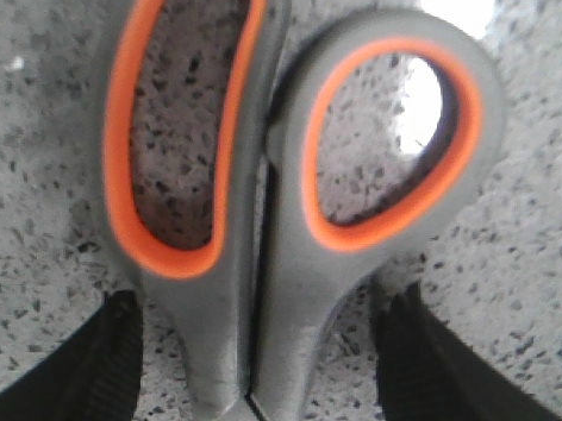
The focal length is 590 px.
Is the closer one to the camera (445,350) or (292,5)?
(445,350)

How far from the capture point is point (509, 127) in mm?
120

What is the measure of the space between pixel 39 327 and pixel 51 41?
0.213 ft

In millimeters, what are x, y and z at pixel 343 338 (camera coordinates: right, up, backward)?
(14, -29, -135)

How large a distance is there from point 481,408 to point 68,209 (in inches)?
3.62

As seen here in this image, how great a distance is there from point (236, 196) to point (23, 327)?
0.062 m

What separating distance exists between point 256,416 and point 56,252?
0.188 feet

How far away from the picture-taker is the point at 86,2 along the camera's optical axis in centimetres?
11.7

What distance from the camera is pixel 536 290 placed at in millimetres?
129

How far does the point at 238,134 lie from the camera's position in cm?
11.2

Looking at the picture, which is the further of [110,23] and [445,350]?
[110,23]

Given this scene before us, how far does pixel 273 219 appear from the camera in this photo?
11.8cm

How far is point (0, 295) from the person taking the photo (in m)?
0.135

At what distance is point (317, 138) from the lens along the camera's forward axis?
113 millimetres

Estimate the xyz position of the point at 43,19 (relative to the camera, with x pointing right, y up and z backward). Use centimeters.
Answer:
(-4.9, 3.9, -11.8)

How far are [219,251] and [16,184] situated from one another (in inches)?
1.91

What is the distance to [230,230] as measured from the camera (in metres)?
0.117

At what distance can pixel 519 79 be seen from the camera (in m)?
0.118

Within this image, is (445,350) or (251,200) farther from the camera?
(251,200)

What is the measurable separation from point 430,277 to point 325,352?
0.096 feet

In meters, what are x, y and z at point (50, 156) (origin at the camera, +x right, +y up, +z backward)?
(-0.050, 0.012, -0.126)
